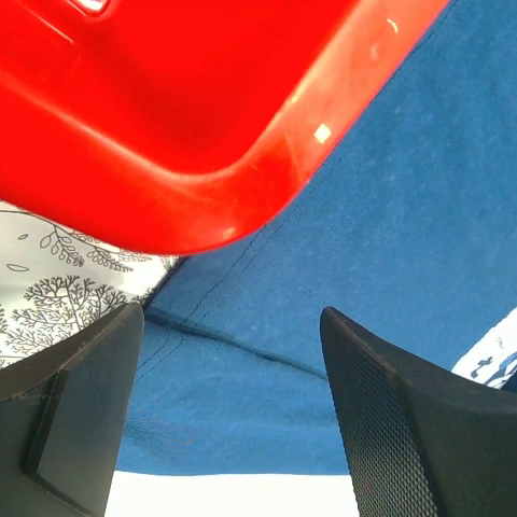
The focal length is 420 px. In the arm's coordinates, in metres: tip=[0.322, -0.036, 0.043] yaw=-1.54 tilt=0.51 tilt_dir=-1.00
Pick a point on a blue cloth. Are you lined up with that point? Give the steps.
Blue cloth: pixel (442, 212)
Spot straight below the gripper: (199, 272)
Gap right in the image ≈ 0.128 m
Gap up in the image ≈ 0.000 m
Image right, in the arm's axes = (cos(yaw), sin(yaw)) = (cos(-1.54), sin(-1.54)) = (0.031, -1.000)
Image up, in the arm's axes = (-sin(yaw), cos(yaw)) = (1.000, 0.031)
Move = gap right · image right + gap up · image up = 0.128 · (0.031, -1.000) + 0.000 · (1.000, 0.031) = (0.004, -0.128) m
Goal = tip + move = (0.322, -0.036) + (0.004, -0.128) = (0.326, -0.164) m
Length of the move = √(0.004² + (-0.128)²) = 0.128 m
Lined up (within 0.02 m)? 0.128 ≥ 0.02, so no
